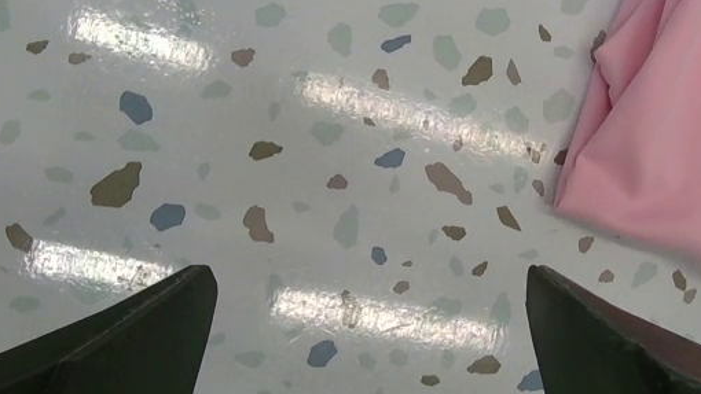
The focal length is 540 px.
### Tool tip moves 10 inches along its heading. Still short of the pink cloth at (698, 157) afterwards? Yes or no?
No.

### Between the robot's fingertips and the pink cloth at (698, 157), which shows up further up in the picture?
The pink cloth at (698, 157).

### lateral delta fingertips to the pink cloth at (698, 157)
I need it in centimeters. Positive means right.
16.9

